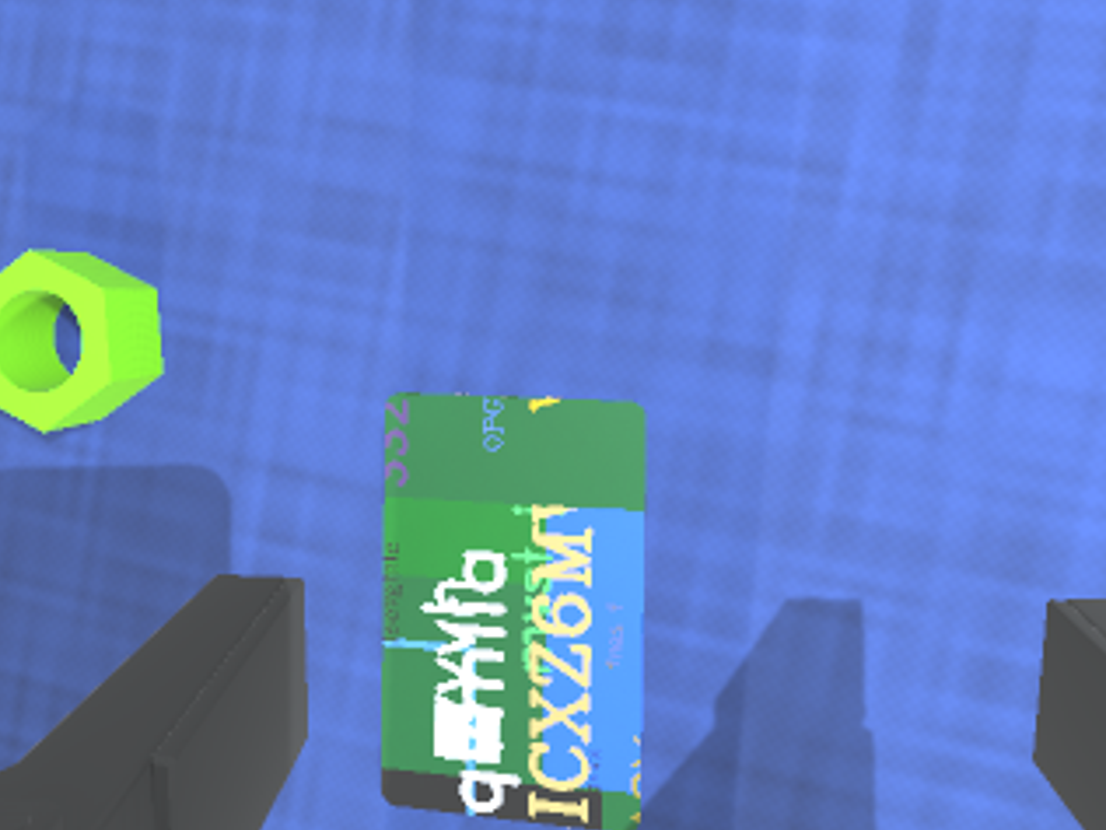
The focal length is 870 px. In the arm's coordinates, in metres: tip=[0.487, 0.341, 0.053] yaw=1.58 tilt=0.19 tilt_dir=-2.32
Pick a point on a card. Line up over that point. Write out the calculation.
Card: at (512, 607)
Going straight down, the gripper lands at: (683, 533)
Gap right in the picture ≈ -0.034 m
Gap up in the picture ≈ -0.017 m
Picture right, in the arm's axes = (cos(yaw), sin(yaw)) = (cos(1.58), sin(1.58)) = (-0.009, 1.000)
Picture up, in the arm's axes = (-sin(yaw), cos(yaw)) = (-1.000, -0.009)
Move = gap right * picture right + gap up * picture up = -0.034 * (-0.009, 1.000) + (-0.017) * (-1.000, -0.009) = (0.017, -0.034) m
New position = tip + move = (0.487, 0.341) + (0.017, -0.034) = (0.504, 0.307) m
Length of the move = sqrt(0.017^2 + (-0.034)^2) = 0.038 m
Lined up to begin with (within 0.02 m)? 0.038 >= 0.02, so no
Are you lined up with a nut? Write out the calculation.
Nut: at (29, 348)
Going straight down, the gripper lands at: (683, 533)
Gap right in the picture ≈ -0.140 m
Gap up in the picture ≈ 0.033 m
Picture right, in the arm's axes = (cos(yaw), sin(yaw)) = (cos(1.58), sin(1.58)) = (-0.009, 1.000)
Picture up, in the arm's axes = (-sin(yaw), cos(yaw)) = (-1.000, -0.009)
Move = gap right * picture right + gap up * picture up = -0.140 * (-0.009, 1.000) + 0.033 * (-1.000, -0.009) = (-0.032, -0.140) m
New position = tip + move = (0.487, 0.341) + (-0.032, -0.140) = (0.455, 0.201) m
Length of the move = sqrt((-0.032)^2 + (-0.140)^2) = 0.144 m
Lined up (within 0.02 m)? 0.144 >= 0.02, so no
